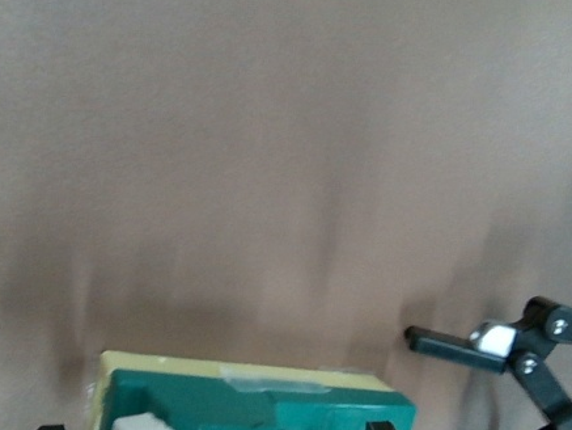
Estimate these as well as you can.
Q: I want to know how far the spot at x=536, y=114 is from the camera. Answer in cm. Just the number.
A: 24.6
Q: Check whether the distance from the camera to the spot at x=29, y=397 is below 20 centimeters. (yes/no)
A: Yes
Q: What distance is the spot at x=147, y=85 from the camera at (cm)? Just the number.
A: 16.1
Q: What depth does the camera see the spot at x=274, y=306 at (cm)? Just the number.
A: 19.5
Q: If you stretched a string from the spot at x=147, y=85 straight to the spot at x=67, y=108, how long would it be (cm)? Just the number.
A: 2.6
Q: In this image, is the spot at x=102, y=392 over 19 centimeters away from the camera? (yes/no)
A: No
